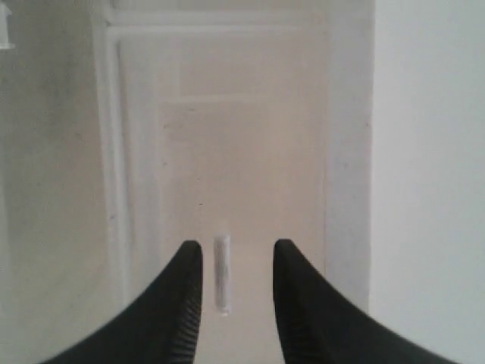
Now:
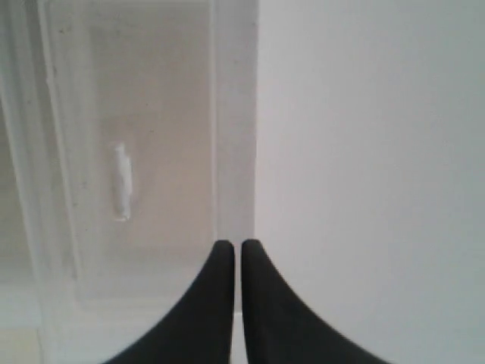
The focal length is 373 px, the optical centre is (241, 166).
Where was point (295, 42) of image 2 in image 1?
[412, 128]
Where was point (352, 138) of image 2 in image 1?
[483, 236]
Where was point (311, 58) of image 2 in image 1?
[430, 145]
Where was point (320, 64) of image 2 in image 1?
[441, 152]
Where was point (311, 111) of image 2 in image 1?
[432, 206]
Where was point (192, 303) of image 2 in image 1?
on the gripper
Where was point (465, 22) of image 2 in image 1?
out of view
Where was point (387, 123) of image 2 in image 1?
out of view
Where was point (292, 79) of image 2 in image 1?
[408, 169]
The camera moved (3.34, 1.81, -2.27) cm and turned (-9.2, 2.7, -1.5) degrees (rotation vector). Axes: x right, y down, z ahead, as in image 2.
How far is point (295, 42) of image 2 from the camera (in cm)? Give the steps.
Match in image 1: (412, 128)
Lens distortion: small
With the camera's turn undone = (412, 128) rotated by (9.2, -2.7, 1.5) degrees = (397, 72)
Shift in x = 397 − 295 = 102 px
Pixels from centre = 397 − 241 = 156 px
Depth = (focal length × move right − pixels from centre × move ahead) ÷ shift = (373 × 3.34 − 156 × (-2.27)) ÷ 102 = (1245.82 − (-354.12)) ÷ 102 = 1599.94 ÷ 102 = 15.7 cm
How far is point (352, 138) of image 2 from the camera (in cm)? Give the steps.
Match in image 1: (483, 236)
Lens distortion: small
With the camera's turn undone = (483, 236) rotated by (9.2, -2.7, 1.5) degrees = (454, 180)
Shift in x = 454 − 352 = 102 px
Pixels from centre = 454 − 241 = 213 px
Depth = (focal length × move right − pixels from centre × move ahead) ÷ shift = (373 × 3.34 − 213 × (-2.27)) ÷ 102 = (1245.82 − (-483.51)) ÷ 102 = 1729.33 ÷ 102 = 17.0 cm
